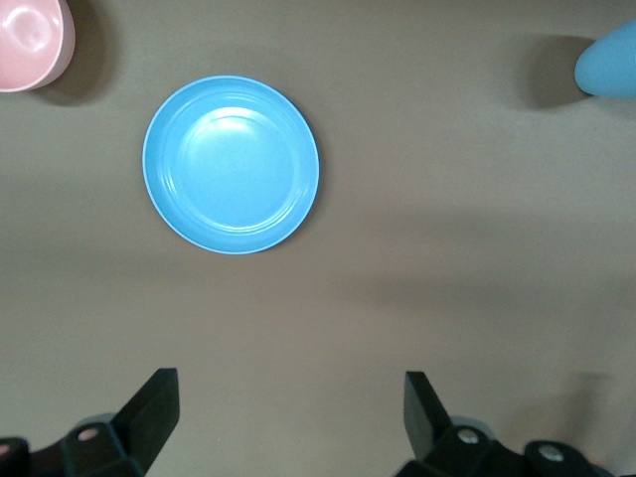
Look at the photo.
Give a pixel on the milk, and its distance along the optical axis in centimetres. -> I can't tell, because I don't see any milk.
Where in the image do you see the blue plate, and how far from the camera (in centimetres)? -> (x=231, y=164), 45 centimeters
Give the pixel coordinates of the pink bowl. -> (x=31, y=41)
